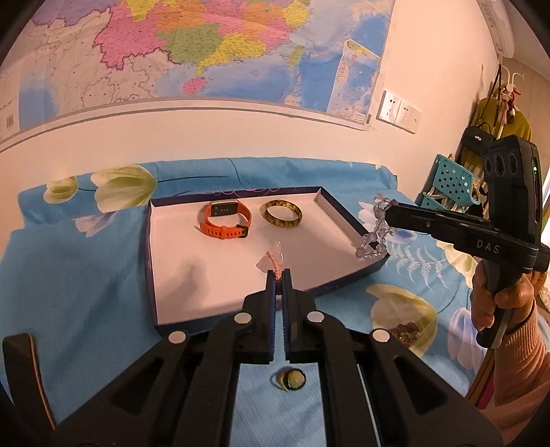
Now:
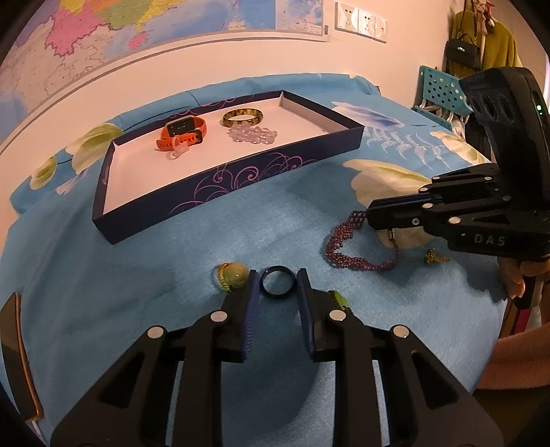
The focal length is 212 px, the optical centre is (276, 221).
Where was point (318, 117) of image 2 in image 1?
[347, 226]
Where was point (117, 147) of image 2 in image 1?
[153, 208]
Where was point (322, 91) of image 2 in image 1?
[350, 183]
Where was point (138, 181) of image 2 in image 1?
[182, 268]
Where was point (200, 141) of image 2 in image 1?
[244, 236]
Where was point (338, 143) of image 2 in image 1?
[366, 271]
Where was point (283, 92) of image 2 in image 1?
[320, 188]
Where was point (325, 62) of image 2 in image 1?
[358, 151]
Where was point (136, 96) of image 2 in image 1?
[178, 147]
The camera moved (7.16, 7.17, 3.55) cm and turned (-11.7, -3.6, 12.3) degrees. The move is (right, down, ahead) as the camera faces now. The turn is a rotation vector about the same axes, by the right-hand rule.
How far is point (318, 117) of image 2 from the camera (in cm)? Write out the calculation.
In image 1: (347, 226)
Lens distortion: too large to triangulate
Estimated depth ≈ 28.1 cm
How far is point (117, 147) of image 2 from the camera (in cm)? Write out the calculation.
In image 1: (153, 208)
Lens distortion: too large to triangulate
Estimated depth ≈ 23.1 cm
